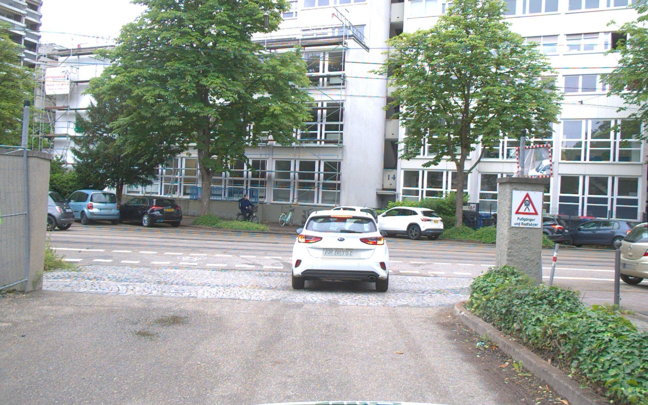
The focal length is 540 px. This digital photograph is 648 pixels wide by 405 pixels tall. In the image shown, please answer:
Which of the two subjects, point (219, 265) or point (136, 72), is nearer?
point (219, 265)

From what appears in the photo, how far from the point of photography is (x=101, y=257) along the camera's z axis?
46.3 feet

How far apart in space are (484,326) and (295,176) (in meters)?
30.8

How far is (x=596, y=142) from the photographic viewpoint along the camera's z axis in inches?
1642

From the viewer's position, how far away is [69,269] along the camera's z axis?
466 inches

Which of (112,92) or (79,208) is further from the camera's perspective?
(112,92)

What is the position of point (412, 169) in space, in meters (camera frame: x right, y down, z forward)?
(6.29, -2.11, 41.01)

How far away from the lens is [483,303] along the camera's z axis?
7009mm

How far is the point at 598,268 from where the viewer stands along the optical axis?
53.9ft

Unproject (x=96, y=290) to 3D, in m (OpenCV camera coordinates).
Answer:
(-3.70, 1.38, 8.67)

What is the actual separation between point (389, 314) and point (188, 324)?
2731 mm

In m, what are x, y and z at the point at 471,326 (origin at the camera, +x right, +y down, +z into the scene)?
(1.78, 1.51, 6.82)

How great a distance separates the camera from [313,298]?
8816mm

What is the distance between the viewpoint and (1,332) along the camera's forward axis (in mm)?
5833

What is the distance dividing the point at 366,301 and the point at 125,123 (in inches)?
891

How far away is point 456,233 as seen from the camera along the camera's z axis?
29012 mm

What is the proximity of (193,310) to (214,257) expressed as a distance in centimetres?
780

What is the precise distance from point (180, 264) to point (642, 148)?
3416 cm

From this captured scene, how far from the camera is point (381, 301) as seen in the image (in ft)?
29.3

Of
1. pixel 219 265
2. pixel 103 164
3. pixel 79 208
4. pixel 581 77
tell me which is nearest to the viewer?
pixel 219 265

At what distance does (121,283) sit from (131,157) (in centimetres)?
2297

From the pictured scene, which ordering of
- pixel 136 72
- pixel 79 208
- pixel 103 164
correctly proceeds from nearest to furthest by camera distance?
1. pixel 79 208
2. pixel 136 72
3. pixel 103 164

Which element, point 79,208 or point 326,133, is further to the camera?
point 326,133
